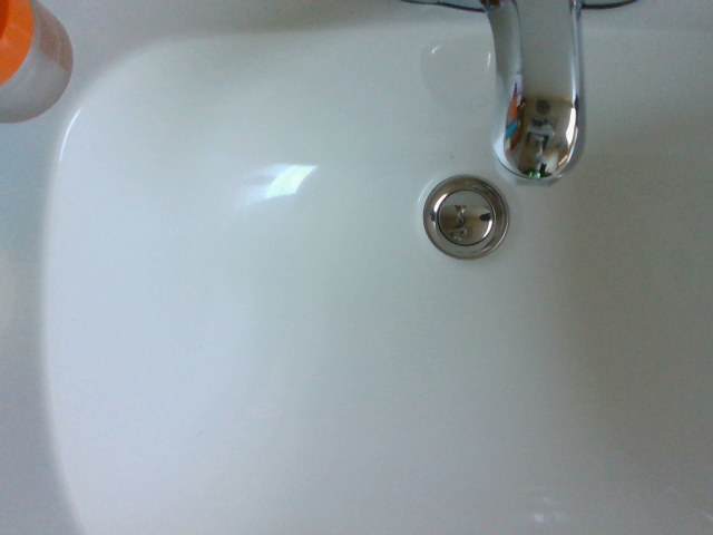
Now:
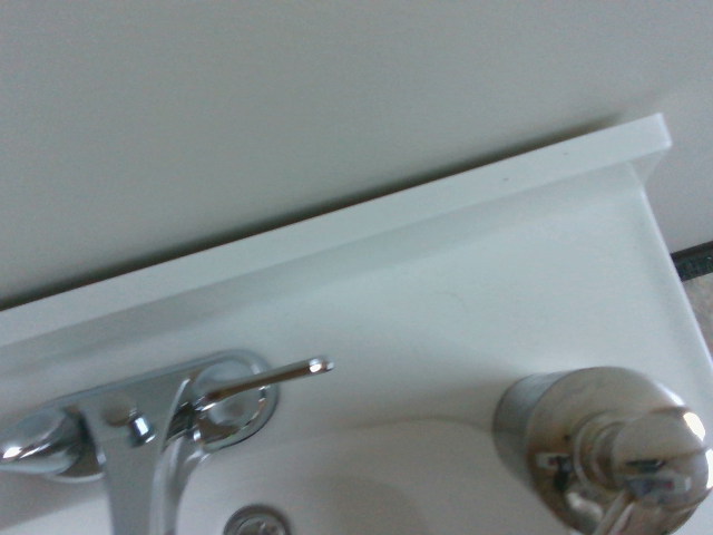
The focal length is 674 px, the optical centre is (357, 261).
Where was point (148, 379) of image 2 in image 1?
out of view
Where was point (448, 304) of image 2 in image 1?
out of view
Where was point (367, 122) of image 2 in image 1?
out of view
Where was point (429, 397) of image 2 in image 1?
out of view
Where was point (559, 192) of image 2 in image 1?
out of view
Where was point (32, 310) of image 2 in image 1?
out of view
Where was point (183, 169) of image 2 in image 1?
out of view
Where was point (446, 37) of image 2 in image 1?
out of view
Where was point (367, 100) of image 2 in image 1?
out of view
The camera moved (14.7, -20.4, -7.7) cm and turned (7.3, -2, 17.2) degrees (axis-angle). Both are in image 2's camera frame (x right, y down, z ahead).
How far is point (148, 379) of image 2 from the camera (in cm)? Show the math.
In image 1: out of view, so can't triangulate
Estimated depth ≈ 35.3 cm
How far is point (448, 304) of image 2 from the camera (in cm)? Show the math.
In image 1: out of view, so can't triangulate
Estimated depth ≈ 37.7 cm
